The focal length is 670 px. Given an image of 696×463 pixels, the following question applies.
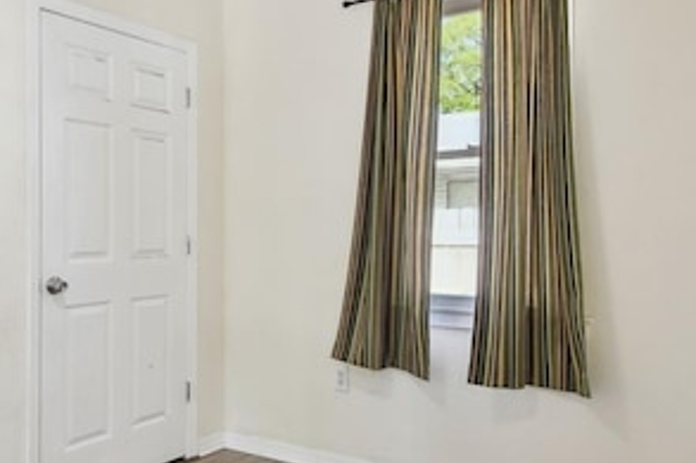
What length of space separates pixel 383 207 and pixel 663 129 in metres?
1.16

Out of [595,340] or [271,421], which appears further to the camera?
[271,421]

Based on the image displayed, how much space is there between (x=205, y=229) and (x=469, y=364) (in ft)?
4.98

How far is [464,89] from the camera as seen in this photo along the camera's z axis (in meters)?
3.07

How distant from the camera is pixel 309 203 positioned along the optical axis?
11.1 feet

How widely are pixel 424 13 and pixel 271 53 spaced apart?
882 mm

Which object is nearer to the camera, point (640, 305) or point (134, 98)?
point (640, 305)

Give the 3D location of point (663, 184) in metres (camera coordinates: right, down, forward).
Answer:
(1.16, -0.18, 2.55)

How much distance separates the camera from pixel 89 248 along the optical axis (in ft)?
9.48

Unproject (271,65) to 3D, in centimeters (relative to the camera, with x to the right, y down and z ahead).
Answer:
(-40, -87, 349)

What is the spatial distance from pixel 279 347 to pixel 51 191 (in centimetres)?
139

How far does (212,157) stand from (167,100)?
0.42 metres

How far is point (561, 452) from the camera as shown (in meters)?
2.74

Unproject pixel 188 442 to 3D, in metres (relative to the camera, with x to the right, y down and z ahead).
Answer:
(-0.82, 1.08, 3.39)

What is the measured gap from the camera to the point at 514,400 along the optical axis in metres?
2.84

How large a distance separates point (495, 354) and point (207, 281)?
1.56 meters

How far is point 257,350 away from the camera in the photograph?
3550 mm

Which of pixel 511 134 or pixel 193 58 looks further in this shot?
pixel 193 58

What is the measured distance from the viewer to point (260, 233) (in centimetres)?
353

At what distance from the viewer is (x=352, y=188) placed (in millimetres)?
3258

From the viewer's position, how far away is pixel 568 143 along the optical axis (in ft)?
8.69
